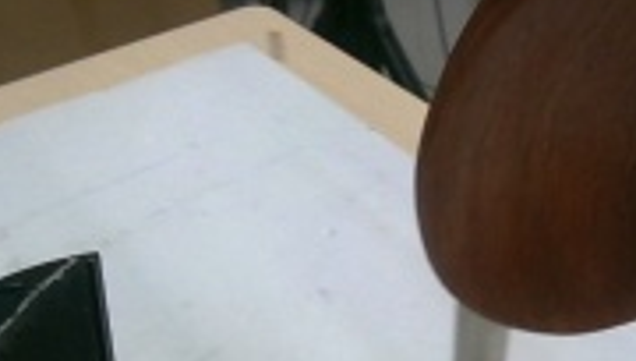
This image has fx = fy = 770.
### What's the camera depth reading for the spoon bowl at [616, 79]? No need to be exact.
The depth is 134 millimeters.

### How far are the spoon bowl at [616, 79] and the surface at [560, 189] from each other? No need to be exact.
They're about 24 millimeters apart.

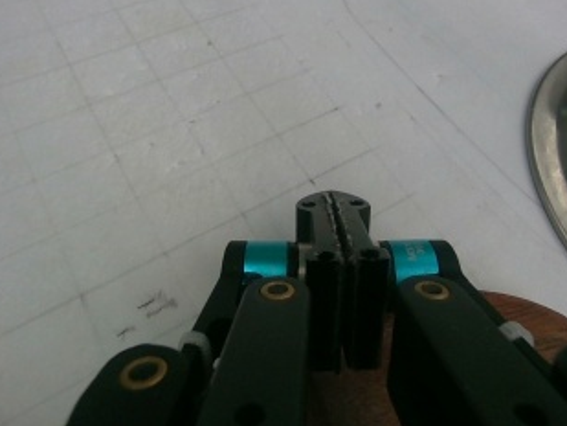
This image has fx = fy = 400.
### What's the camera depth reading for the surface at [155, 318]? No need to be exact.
The depth is 100 millimeters.

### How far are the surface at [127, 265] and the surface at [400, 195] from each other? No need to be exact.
They're about 81 millimeters apart.

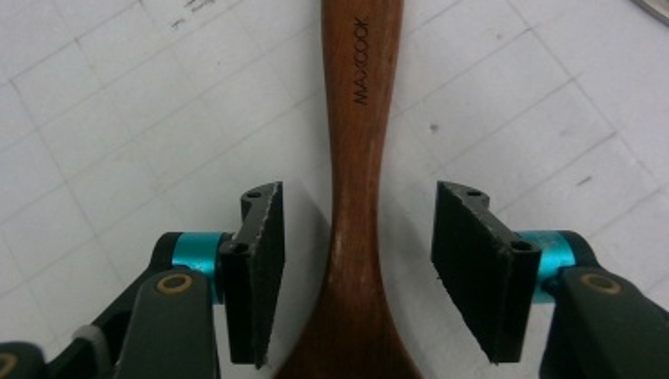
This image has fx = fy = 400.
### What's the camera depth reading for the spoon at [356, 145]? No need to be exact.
The depth is 93 millimeters.

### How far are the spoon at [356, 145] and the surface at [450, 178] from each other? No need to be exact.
They're about 36 millimeters apart.

